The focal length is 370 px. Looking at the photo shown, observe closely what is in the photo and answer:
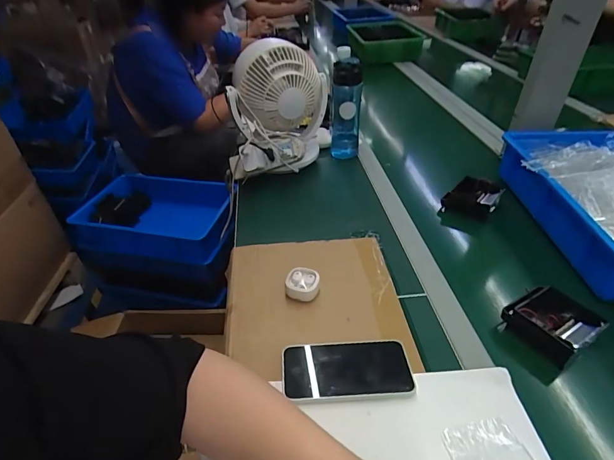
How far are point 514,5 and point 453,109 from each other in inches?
30.99

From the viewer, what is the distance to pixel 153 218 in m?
1.34

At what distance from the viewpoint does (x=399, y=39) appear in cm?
177.4

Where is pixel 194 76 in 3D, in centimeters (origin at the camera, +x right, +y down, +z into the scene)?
(-45.8, -62.0, 149.9)

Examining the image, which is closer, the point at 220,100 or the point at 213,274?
the point at 213,274

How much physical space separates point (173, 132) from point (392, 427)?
1386 mm

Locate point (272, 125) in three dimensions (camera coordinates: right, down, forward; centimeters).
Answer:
(-8.5, -25.0, 89.8)

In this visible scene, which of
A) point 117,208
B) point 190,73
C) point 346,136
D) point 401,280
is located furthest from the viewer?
point 190,73

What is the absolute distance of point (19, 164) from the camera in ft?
5.60

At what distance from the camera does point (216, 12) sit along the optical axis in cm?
169.3

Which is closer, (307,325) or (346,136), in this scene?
(307,325)

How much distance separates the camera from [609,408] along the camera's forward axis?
62.3 centimetres

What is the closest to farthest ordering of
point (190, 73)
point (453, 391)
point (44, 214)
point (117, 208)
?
point (453, 391), point (117, 208), point (190, 73), point (44, 214)

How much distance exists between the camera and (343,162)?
97.0cm

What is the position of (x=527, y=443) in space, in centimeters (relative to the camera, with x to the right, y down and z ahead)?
(23.5, 22.9, 41.1)

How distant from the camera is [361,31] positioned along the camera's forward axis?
7.684 ft

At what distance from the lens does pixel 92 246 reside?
114.9 cm

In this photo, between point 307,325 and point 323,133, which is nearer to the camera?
point 307,325

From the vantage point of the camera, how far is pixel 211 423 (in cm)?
31.3

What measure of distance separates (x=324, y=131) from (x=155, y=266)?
2.185 ft

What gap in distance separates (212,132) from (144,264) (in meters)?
0.55

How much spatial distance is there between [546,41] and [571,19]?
0.05 m

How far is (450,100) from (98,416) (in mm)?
1759
